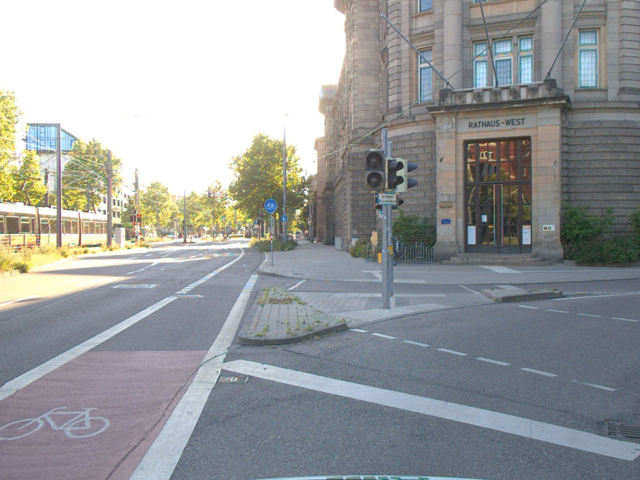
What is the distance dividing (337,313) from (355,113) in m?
29.4

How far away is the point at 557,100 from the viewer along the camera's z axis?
27564mm

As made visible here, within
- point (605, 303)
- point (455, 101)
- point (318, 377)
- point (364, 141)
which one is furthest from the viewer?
point (364, 141)

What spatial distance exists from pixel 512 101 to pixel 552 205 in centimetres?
478

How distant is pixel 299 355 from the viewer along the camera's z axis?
8.08 meters

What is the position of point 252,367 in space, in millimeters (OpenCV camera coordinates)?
(-774, 1397, 7481)

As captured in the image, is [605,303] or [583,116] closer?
[605,303]

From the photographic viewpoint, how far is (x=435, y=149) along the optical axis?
31695 millimetres

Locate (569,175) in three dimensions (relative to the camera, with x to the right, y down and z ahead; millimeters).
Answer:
(11380, -2812, 29067)

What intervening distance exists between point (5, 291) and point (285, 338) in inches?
440

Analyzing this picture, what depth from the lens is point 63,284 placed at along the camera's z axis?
64.1ft

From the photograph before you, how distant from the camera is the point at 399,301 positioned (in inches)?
564

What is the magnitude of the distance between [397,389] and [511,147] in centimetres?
3197

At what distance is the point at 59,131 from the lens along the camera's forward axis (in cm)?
3716

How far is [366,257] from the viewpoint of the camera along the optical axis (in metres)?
32.2

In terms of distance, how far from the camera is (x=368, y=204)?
39.8 metres

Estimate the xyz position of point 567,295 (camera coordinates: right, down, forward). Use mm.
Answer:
(5922, 1264, 15290)

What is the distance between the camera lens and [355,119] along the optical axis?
40.2 metres

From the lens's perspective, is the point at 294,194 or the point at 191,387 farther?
the point at 294,194

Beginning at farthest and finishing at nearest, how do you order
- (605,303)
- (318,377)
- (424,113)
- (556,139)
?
(424,113), (556,139), (605,303), (318,377)

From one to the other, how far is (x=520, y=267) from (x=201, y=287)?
46.9 ft

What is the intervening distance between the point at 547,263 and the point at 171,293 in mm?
17223

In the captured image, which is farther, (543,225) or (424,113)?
(424,113)
